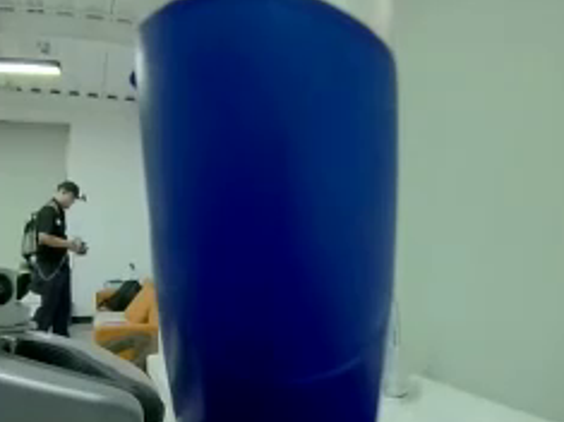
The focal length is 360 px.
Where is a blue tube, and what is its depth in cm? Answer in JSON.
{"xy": [270, 324], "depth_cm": 5.8}
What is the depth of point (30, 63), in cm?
243.9
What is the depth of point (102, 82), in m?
3.786
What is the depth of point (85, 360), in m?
0.163
